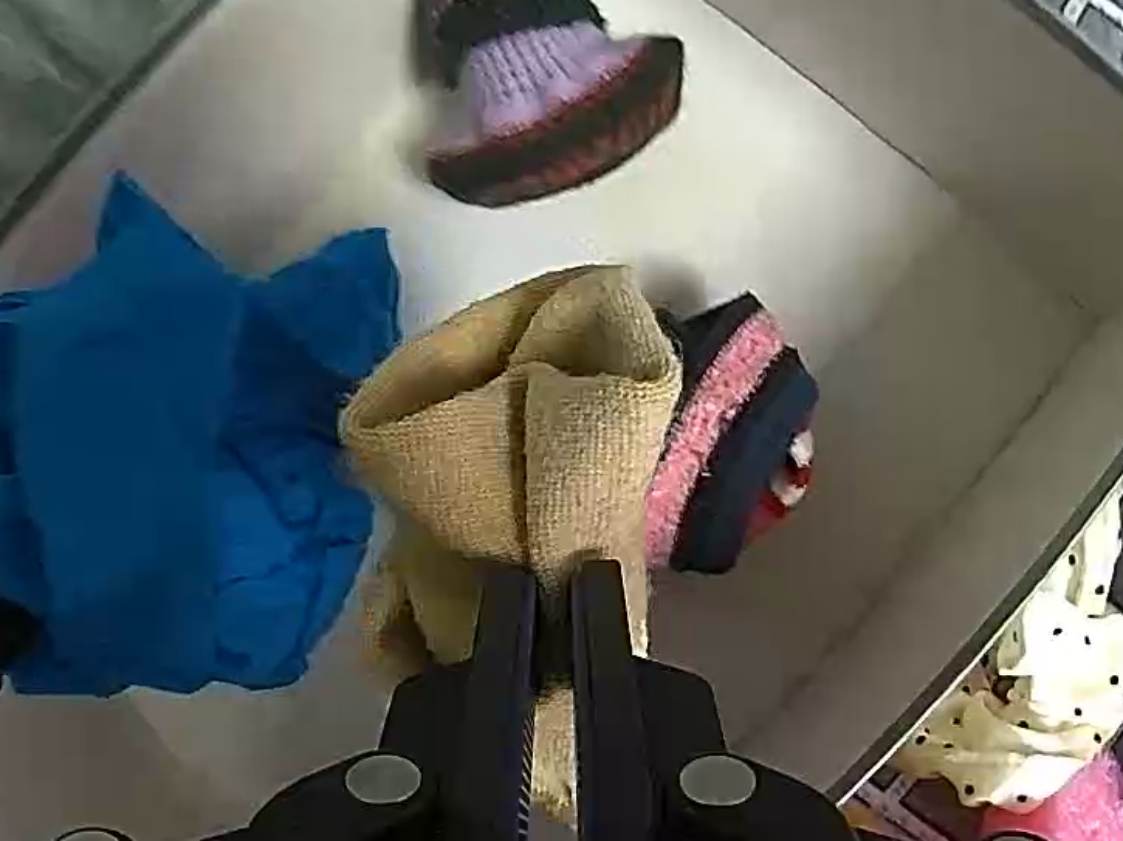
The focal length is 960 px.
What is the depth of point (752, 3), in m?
0.25
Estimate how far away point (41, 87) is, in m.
0.80
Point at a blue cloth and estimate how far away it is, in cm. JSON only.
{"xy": [121, 443], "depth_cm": 14.0}
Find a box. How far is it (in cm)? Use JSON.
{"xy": [998, 254], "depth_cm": 24.5}
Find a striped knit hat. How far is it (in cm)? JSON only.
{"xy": [559, 99], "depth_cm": 22.2}
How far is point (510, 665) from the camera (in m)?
0.10
